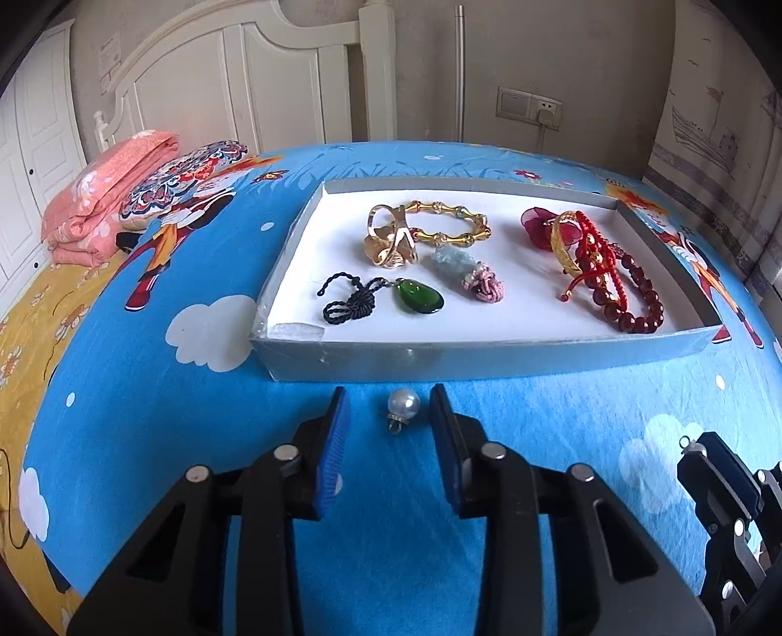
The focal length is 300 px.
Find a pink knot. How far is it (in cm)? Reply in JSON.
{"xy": [489, 290], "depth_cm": 15.8}
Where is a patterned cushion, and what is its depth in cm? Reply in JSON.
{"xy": [172, 182], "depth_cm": 46.3}
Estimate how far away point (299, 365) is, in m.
0.125
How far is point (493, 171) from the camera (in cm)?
32.3
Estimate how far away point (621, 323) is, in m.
0.145
